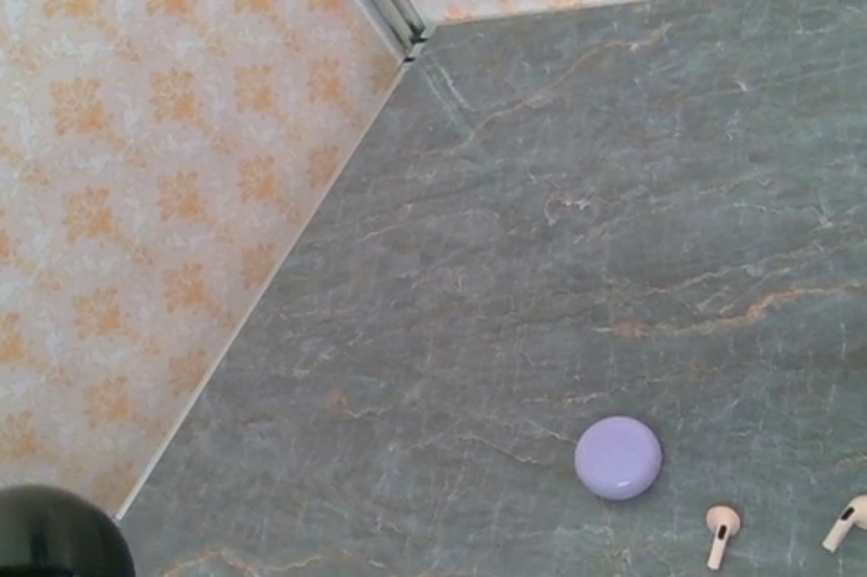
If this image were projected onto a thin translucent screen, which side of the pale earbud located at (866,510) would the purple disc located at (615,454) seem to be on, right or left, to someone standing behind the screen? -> right
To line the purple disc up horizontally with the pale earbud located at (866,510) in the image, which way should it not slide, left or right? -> left
